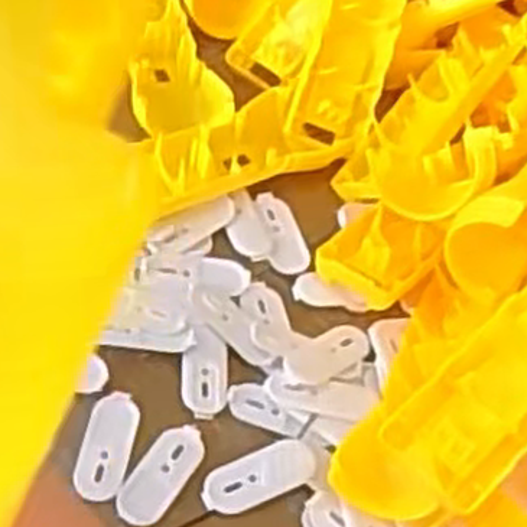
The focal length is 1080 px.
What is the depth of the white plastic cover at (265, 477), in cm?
44.1
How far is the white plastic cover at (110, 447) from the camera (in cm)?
44.7
